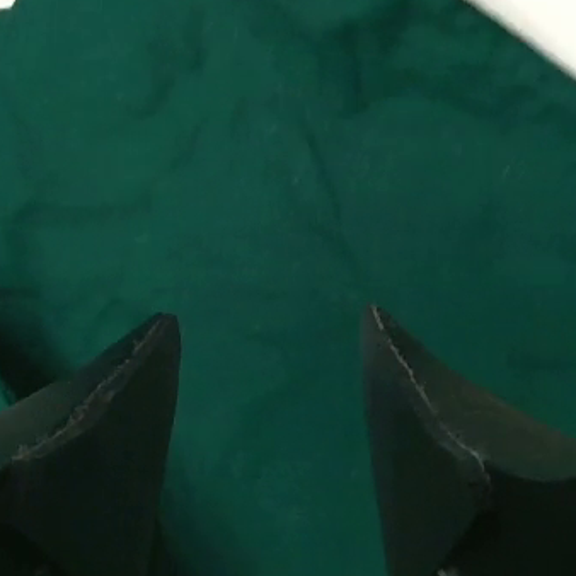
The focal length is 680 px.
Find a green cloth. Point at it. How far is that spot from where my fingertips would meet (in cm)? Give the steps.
Where the fingertips would meet: at (267, 325), depth ≈ 14.9 cm
Green cloth: at (229, 118), depth ≈ 30.9 cm
Ahead = object depth − fingertip depth = 30.9 − 14.9 = 16.0 cm
Right of the fingertips ≈ -2.3 cm
Down from the fingertips ≈ -7.4 cm
Total distance = √(ahead² + right² + down²) = √(16.0² + (-2.3)² + (-7.4)²) = 17.8 cm
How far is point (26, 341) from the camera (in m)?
0.330
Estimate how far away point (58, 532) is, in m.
0.067
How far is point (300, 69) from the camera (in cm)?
29.5
